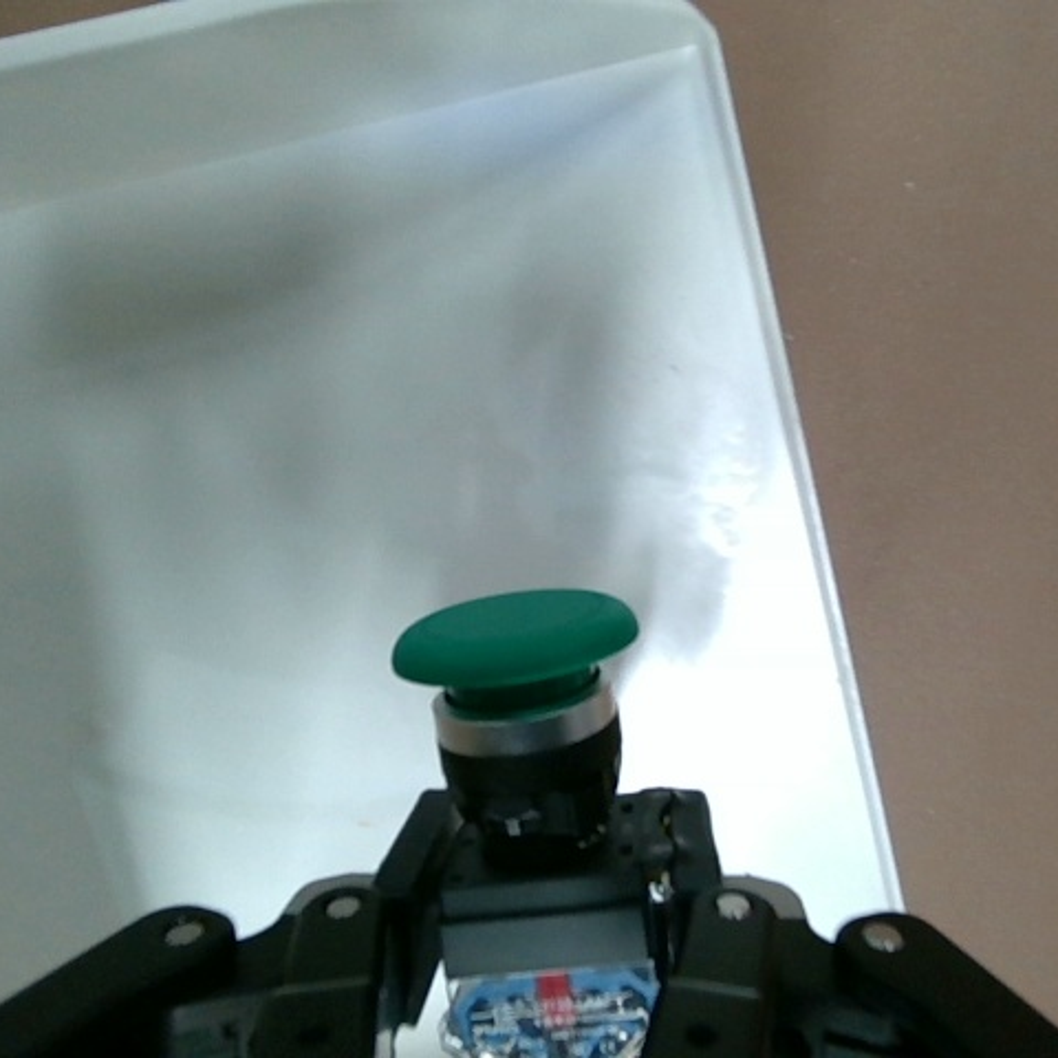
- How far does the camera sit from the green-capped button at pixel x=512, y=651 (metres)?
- about 0.131 m
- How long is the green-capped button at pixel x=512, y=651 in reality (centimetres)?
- about 3.8 cm
